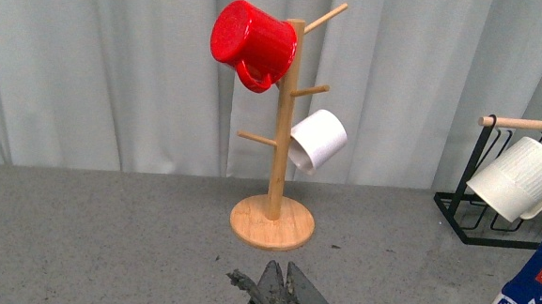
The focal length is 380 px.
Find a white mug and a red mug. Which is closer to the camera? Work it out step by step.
White mug: pixel (320, 134), depth ≈ 49.6 cm
Red mug: pixel (252, 40), depth ≈ 36.9 cm
Comparison: 36.9 < 49.6
Closer: red mug
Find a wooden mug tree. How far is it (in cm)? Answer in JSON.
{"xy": [271, 222], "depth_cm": 56.2}
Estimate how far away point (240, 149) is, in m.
0.66
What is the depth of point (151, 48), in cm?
57.3
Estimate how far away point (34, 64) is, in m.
0.58
